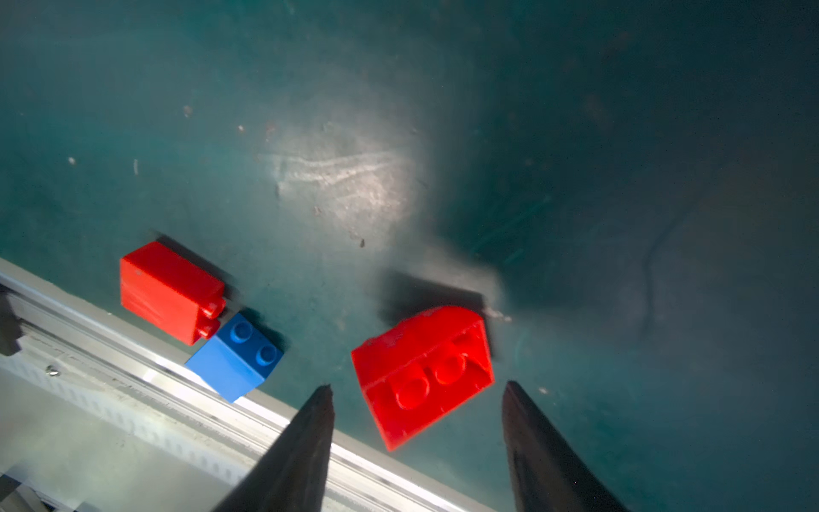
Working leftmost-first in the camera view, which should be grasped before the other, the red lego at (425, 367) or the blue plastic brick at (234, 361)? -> the blue plastic brick
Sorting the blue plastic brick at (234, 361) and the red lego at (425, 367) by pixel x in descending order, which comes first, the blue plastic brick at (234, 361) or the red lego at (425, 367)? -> the red lego
